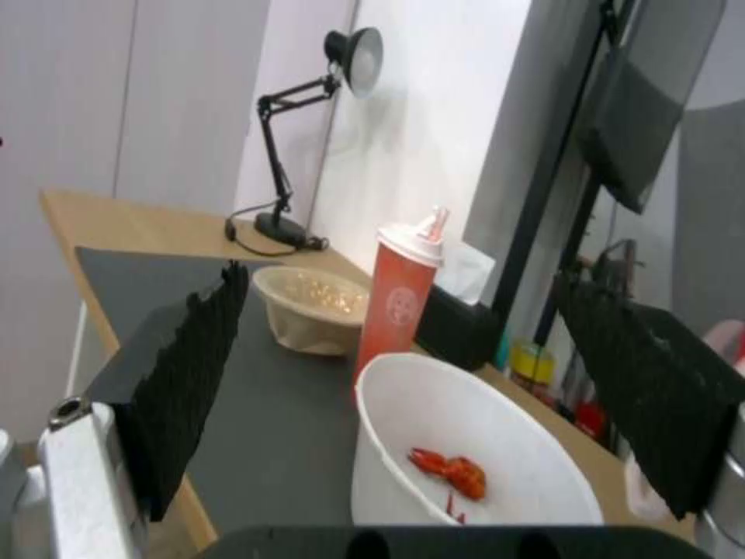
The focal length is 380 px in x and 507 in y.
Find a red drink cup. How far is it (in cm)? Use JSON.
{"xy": [407, 261], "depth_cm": 44.4}
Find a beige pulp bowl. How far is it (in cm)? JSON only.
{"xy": [322, 324], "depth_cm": 52.8}
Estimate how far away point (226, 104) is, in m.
1.328
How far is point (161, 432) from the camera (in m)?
0.077
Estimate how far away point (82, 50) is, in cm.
101.1
